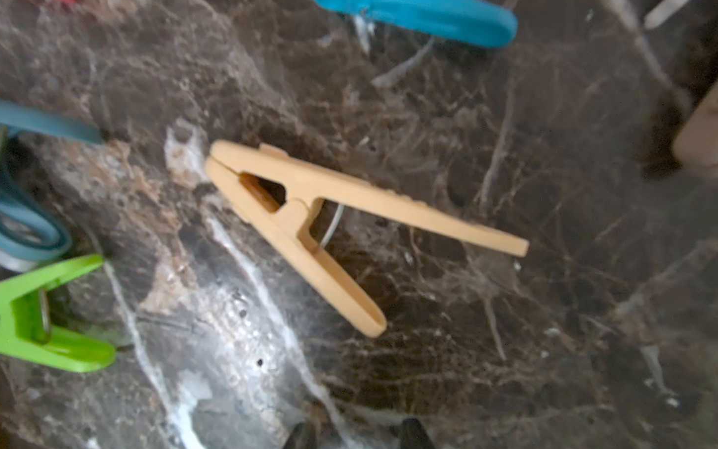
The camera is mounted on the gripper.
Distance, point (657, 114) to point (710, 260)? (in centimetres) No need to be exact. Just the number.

4

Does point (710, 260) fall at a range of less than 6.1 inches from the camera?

Yes.

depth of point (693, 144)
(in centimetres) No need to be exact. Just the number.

8

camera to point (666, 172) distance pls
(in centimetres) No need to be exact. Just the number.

9

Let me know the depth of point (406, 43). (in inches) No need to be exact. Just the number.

4

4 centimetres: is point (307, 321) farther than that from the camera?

Yes.

